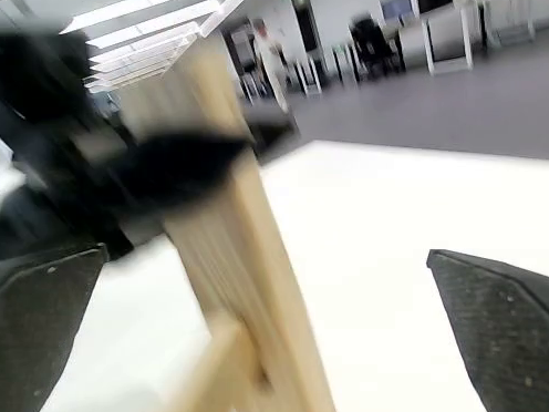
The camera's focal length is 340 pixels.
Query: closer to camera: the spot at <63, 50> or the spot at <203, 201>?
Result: The spot at <203, 201>
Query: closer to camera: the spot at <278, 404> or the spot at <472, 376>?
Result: The spot at <472, 376>
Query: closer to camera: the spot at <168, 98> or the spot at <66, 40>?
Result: The spot at <168, 98>
